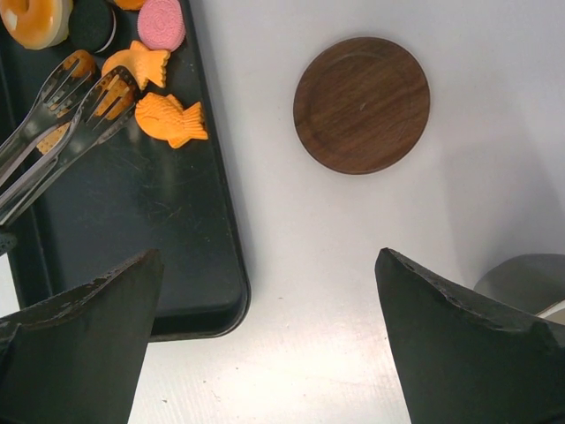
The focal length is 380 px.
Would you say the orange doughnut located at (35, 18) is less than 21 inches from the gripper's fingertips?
yes
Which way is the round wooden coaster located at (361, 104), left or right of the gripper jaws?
Right for the round wooden coaster located at (361, 104).
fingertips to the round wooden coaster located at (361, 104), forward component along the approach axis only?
13.0 centimeters along the approach axis.
